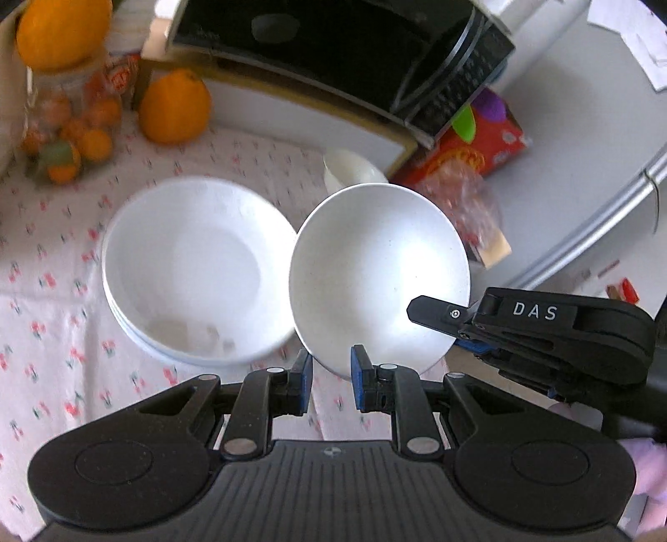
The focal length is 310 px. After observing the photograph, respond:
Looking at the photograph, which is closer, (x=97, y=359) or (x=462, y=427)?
(x=462, y=427)

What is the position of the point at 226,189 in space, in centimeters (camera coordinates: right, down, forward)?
(-10.0, -9.1, 27.7)

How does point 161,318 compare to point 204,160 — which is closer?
point 161,318

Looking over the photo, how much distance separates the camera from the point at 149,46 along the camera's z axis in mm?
298

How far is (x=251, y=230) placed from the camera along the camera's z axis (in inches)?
11.45

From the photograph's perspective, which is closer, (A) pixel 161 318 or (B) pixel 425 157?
(A) pixel 161 318

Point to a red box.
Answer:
(479,137)

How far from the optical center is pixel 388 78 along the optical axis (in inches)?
14.70

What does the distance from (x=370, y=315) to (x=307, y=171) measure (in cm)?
32.1

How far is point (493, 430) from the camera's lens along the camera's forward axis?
0.197ft

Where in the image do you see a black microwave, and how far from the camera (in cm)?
[333, 54], 32.7 cm

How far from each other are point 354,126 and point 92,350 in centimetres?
49.6

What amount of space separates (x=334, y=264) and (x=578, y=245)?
0.718 meters

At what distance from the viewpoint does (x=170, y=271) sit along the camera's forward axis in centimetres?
24.7

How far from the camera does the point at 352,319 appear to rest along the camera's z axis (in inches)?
7.47

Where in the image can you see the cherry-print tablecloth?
[62,354]

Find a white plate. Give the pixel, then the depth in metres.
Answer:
[379, 275], 0.198 metres

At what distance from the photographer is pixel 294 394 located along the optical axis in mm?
99

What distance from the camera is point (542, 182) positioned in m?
0.657

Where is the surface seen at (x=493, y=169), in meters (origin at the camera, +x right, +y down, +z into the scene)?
(0.486, -0.340, 0.788)

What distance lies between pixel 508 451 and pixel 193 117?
403mm
